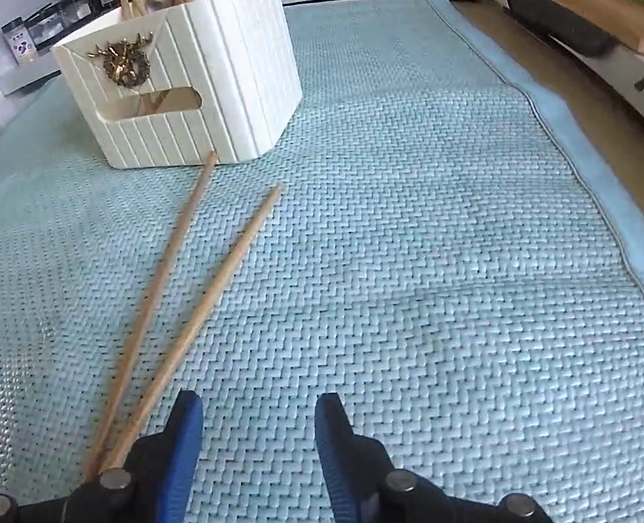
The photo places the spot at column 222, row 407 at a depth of 16.5 cm.
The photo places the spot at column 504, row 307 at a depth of 18.4 cm.
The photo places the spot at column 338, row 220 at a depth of 23.6 cm.
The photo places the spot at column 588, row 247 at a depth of 20.2 cm.
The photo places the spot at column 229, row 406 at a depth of 16.6 cm.
